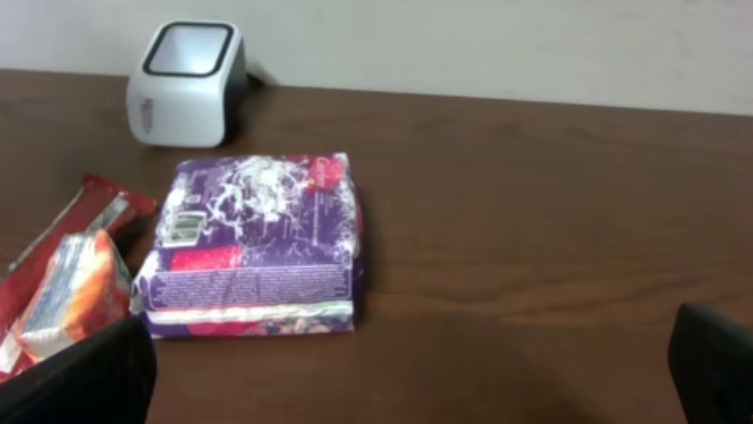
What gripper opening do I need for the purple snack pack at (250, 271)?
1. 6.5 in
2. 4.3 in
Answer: 2.
